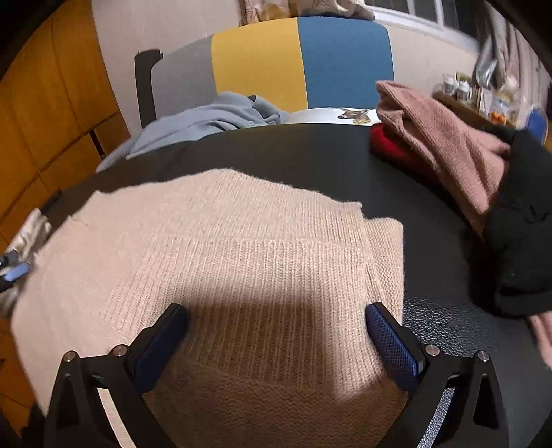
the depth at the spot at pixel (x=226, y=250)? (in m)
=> 0.138 meters
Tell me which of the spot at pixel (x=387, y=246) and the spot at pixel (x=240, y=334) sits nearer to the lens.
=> the spot at pixel (x=240, y=334)
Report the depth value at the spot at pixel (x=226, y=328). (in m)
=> 0.104 meters
